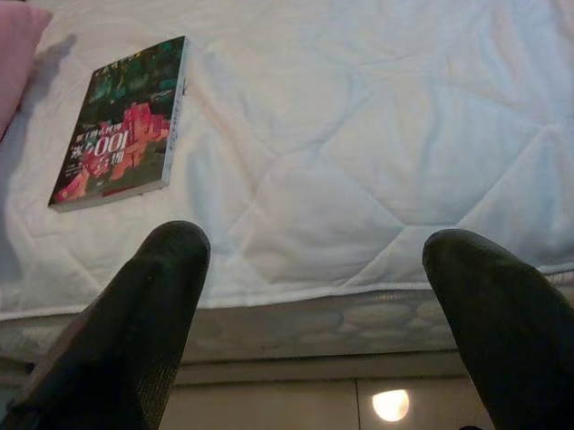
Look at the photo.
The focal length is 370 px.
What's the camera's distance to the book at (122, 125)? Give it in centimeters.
39.6 centimeters

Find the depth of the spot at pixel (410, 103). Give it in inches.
11.5 inches

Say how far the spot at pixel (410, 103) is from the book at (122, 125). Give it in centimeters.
29.3 centimeters

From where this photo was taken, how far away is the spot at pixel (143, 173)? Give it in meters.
0.353 meters

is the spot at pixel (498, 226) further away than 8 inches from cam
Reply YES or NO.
YES

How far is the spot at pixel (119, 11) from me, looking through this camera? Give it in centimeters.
55.2 centimeters

